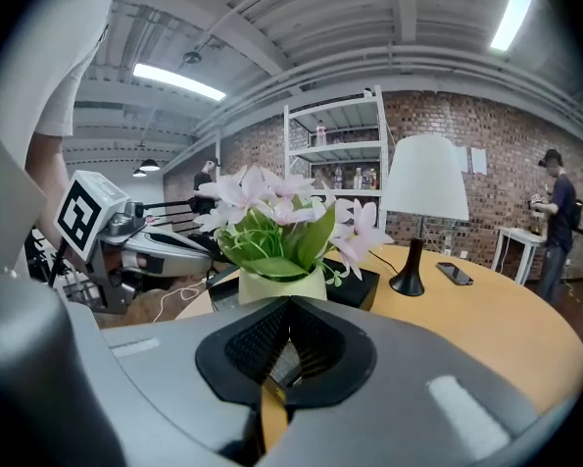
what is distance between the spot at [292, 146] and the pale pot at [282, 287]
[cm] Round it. About 228cm apart.
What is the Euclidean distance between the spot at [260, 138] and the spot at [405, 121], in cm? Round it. 221cm
